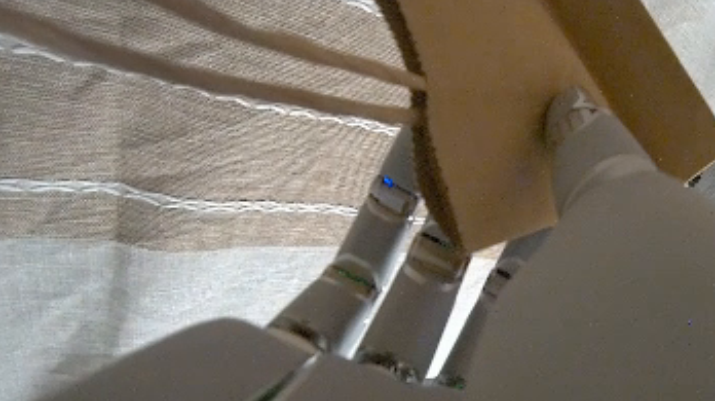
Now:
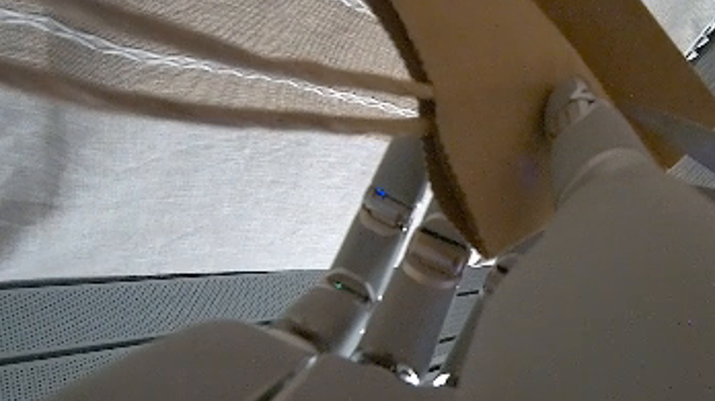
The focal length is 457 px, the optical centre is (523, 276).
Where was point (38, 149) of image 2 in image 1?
[102, 303]
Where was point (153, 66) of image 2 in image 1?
[210, 214]
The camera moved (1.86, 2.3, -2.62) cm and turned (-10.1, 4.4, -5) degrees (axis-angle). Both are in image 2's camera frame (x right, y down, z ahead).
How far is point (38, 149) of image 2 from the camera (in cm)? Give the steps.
Match in image 1: (102, 303)
Lens distortion: small, but non-square pixels can throw off triangulation
Estimated depth ≈ 44.2 cm
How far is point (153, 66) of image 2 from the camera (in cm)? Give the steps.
Match in image 1: (210, 214)
Lens distortion: small, but non-square pixels can throw off triangulation
Estimated depth ≈ 43.8 cm
